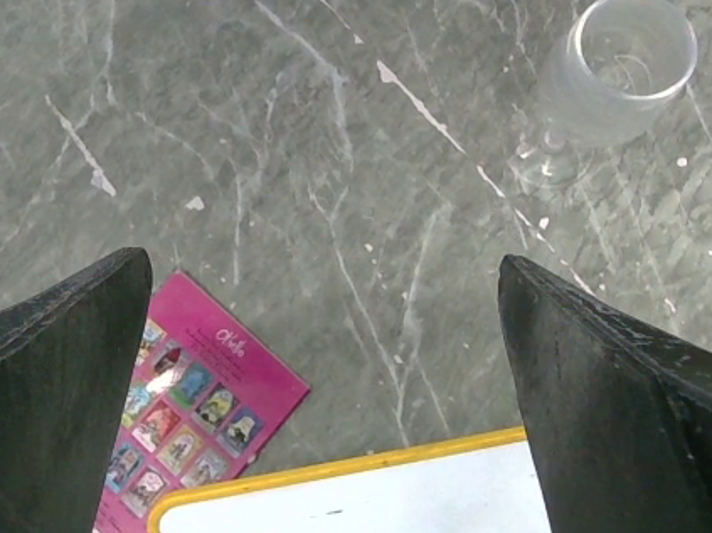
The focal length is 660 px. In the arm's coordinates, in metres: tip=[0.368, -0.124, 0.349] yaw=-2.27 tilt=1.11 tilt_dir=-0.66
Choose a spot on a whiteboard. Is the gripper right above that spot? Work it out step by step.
Whiteboard: at (455, 517)
Where the gripper would land: (370, 321)
Gap right in the image ~ 0.046 m
Gap up in the image ~ -0.103 m
Image right, in the arm's axes = (cos(yaw), sin(yaw)) = (cos(-2.27), sin(-2.27)) = (-0.644, -0.765)
Image up, in the arm's axes = (-sin(yaw), cos(yaw)) = (0.765, -0.644)
Move = gap right * image right + gap up * image up = 0.046 * (-0.644, -0.765) + (-0.103) * (0.765, -0.644) = (-0.108, 0.031) m
New position = tip + move = (0.368, -0.124) + (-0.108, 0.031) = (0.260, -0.093) m
Distance to move = sqrt((-0.108)**2 + 0.031**2) = 0.112 m
Lined up (within 0.02 m)? 0.112 >= 0.02, so no
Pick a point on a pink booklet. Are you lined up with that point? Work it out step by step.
Pink booklet: at (212, 394)
Where the gripper would land: (370, 321)
Gap right in the image ~ -0.112 m
Gap up in the image ~ -0.052 m
Image right, in the arm's axes = (cos(yaw), sin(yaw)) = (cos(-2.27), sin(-2.27)) = (-0.644, -0.765)
Image up, in the arm's axes = (-sin(yaw), cos(yaw)) = (0.765, -0.644)
Move = gap right * image right + gap up * image up = -0.112 * (-0.644, -0.765) + (-0.052) * (0.765, -0.644) = (0.032, 0.119) m
New position = tip + move = (0.368, -0.124) + (0.032, 0.119) = (0.400, -0.005) m
Distance to move = sqrt(0.032**2 + 0.119**2) = 0.123 m
Lined up (within 0.02 m)? 0.123 >= 0.02, so no
